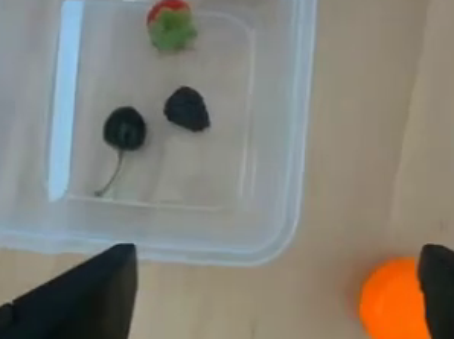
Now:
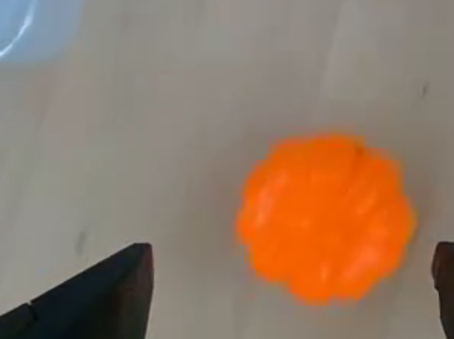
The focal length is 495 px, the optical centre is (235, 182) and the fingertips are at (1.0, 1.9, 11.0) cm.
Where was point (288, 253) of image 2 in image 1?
[397, 326]
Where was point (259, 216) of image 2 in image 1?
[378, 307]
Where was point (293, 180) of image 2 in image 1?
[396, 286]
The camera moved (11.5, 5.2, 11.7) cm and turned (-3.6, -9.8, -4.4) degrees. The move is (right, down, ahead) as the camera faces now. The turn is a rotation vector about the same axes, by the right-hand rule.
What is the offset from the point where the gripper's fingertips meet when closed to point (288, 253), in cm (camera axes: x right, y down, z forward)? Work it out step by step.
Match in image 1: (397, 326)
Lens distortion: small
Corrected for the turn = (397, 326) rotated by (3.6, 9.8, 4.4) degrees = (482, 318)
Disparity in x = 482 - 288 = 194 px
Pixels from centre = 482 - 235 = 247 px
Depth = (focal length * move right - pixels from centre * move ahead) / disparity = (495 * 11.5 - 247 * 11.7) / 194 = (5692.5 - 2889.9) / 194 = 2802.6 / 194 = 14.4 cm
Right of the camera = (x - centre x) * depth / focal length = (288 - 235) * 14.4 / 495 = 1.5 cm
Down from the camera = (y - centre y) * depth / focal length = (253 - 182) * 14.4 / 495 = 2.1 cm
Offset = (right, down, depth) - fingertips = (1.5, 2.1, 14.4) - (1.0, 1.9, 11.0) = (0.5, 0.2, 3.4) cm
Between the fingers? no
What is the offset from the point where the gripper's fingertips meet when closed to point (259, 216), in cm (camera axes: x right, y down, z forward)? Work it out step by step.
Match in image 1: (378, 307)
Lens distortion: small
Corrected for the turn = (378, 307) rotated by (3.6, 9.8, 4.4) degrees = (463, 296)
Disparity in x = 463 - 259 = 204 px
Pixels from centre = 463 - 235 = 228 px
Depth = (focal length * move right - pixels from centre * move ahead) / disparity = (495 * 11.5 - 228 * 11.7) / 204 = (5692.5 - 2667.6) / 204 = 3024.9 / 204 = 14.8 cm
Right of the camera = (x - centre x) * depth / focal length = (259 - 235) * 14.8 / 495 = 0.7 cm
Down from the camera = (y - centre y) * depth / focal length = (216 - 182) * 14.8 / 495 = 1.0 cm
Offset = (right, down, depth) - fingertips = (0.7, 1.0, 14.8) - (1.0, 1.9, 11.0) = (-0.3, -0.9, 3.8) cm
Between the fingers? no
